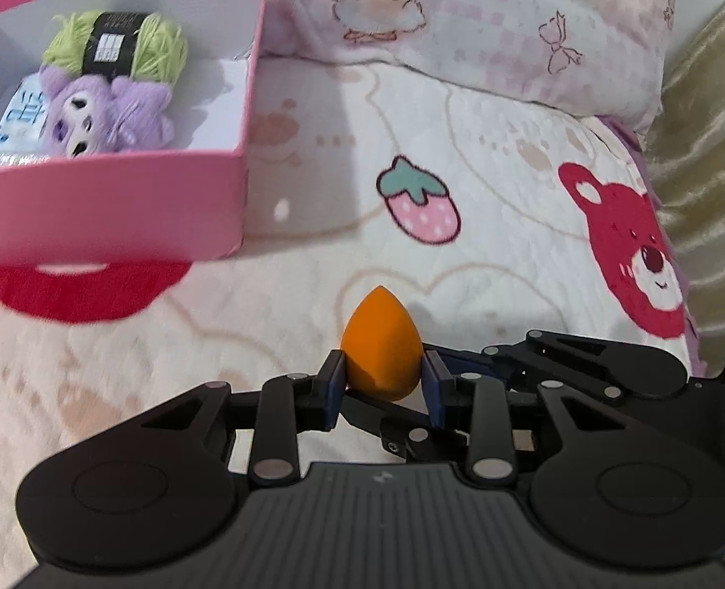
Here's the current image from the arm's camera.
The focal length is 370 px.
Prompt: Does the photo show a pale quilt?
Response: yes

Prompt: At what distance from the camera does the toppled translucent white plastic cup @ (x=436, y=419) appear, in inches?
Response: toppled translucent white plastic cup not found

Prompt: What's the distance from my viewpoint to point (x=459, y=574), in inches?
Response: 1.6

